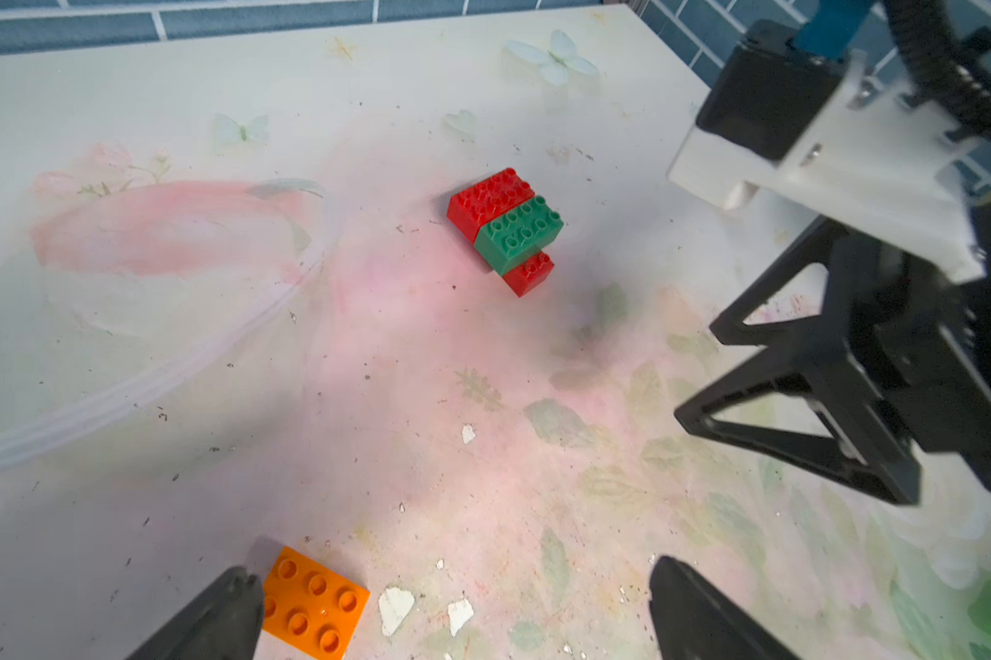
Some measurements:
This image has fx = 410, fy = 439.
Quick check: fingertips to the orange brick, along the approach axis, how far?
About 5.6 cm.

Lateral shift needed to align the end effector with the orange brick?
6.6 cm left.

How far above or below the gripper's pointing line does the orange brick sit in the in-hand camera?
10.4 cm down.

